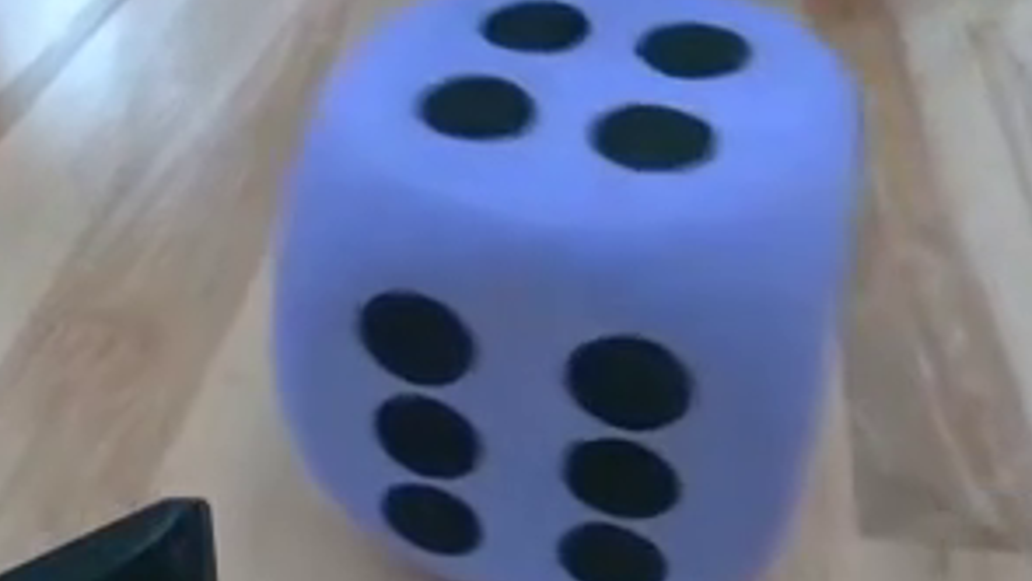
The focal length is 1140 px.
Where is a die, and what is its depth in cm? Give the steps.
Position in the image: (564, 299)
Edges: (282, 227), (831, 337)
Size in pixels = √((831 − 282)² + (337 − 227)²) = 560 px
Real size ≈ 7.5 cm
Distance from the camera = focal length × real size / size in pixels = 1140 × 7.5 / 560 = 15.3 cm
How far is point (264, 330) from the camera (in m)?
0.248
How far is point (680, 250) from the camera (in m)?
0.139
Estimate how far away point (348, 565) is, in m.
0.200
